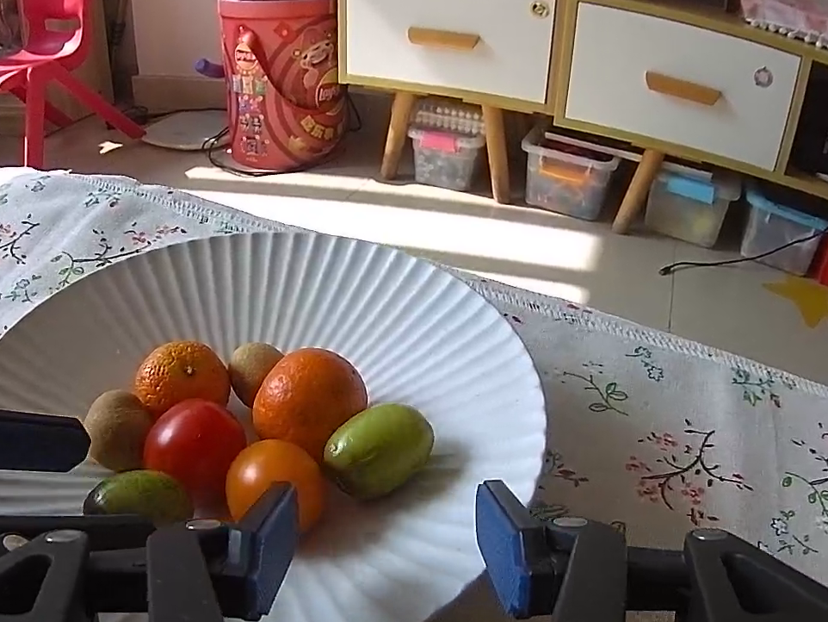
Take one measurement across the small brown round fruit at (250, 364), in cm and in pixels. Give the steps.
Physical size ≈ 2.2 cm
Opposite edges: (234, 392), (264, 343)
Size in the image = √((264 − 234)² + (392 − 343)²) = 57 px
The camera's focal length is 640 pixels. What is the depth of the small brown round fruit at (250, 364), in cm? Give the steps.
Distance from the camera = focal length × physical size ÷ size in the image = 640 × 2.2 ÷ 57 = 24.7 cm
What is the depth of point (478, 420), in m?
0.21
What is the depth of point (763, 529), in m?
0.21
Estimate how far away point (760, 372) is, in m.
0.29
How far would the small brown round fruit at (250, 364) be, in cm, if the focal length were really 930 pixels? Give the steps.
Distance from the camera = focal length × physical size ÷ size in the image = 930 × 2.2 ÷ 57 = 35.9 cm
